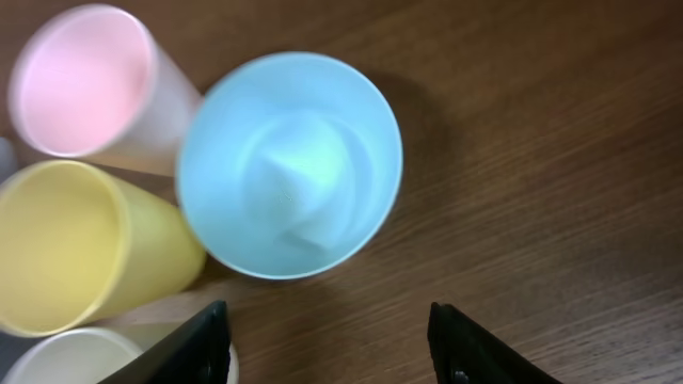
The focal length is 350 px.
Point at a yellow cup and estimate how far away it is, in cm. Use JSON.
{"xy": [102, 252], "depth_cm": 20.0}
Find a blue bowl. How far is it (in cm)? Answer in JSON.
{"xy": [290, 166], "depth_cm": 22.5}
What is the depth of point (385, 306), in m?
0.199
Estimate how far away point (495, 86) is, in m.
0.216
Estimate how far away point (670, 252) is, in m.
0.182
